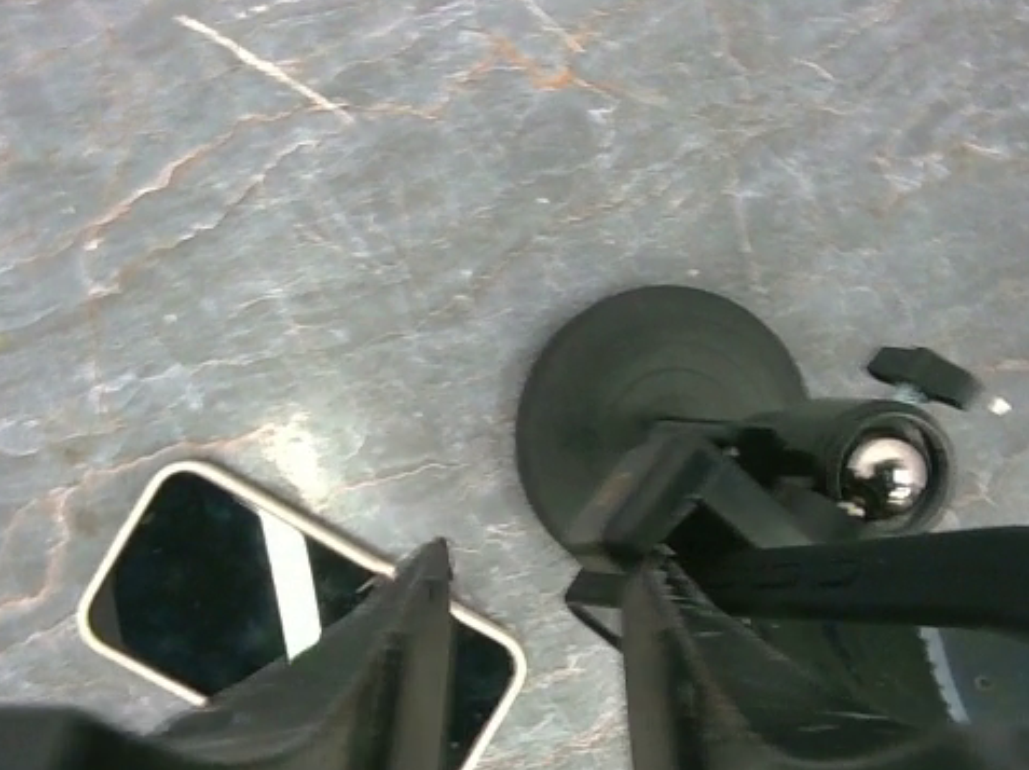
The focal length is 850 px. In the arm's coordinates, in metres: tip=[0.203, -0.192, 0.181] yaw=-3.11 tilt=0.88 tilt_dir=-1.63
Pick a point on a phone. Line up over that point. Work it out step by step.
Phone: pixel (218, 583)
Going straight down, the gripper lands at: (491, 504)
Gap right in the image ≈ -0.097 m
Gap up in the image ≈ -0.026 m
Image right, in the arm's axes = (cos(yaw), sin(yaw)) = (cos(-3.11), sin(-3.11)) = (-1.000, -0.032)
Image up, in the arm's axes = (-sin(yaw), cos(yaw)) = (0.032, -1.000)
Move = gap right × image right + gap up × image up = -0.097 × (-1.000, -0.032) + (-0.026) × (0.032, -1.000) = (0.096, 0.029) m
New position = tip + move = (0.203, -0.192) + (0.096, 0.029) = (0.299, -0.163) m
Length of the move = √(0.096² + 0.029²) = 0.100 m
Lined up already (within 0.02 m)? 0.100 ≥ 0.02, so no
